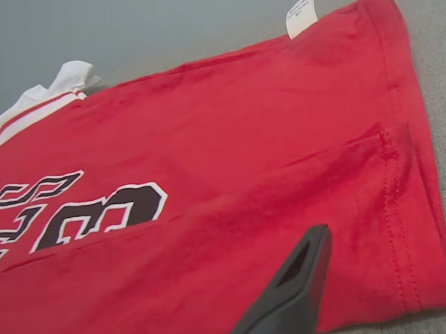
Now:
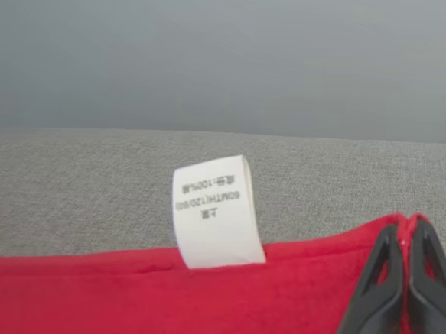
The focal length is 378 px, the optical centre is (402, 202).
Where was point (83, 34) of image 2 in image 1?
[103, 39]
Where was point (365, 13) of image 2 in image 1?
out of view
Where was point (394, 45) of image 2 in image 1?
out of view
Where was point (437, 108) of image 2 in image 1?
hidden
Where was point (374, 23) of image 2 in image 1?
out of view
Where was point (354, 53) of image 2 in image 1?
out of view
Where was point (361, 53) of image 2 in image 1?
out of view
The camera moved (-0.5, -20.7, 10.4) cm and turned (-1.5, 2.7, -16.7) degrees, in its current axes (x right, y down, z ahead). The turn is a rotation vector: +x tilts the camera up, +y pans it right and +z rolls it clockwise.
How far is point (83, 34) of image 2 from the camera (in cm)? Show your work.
Match in image 1: (103, 39)
Lens distortion: too large to triangulate
Estimated depth ≈ 49.6 cm
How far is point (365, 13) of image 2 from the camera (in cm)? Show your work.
Match in image 1: out of view, so can't triangulate
Estimated depth ≈ 46.2 cm
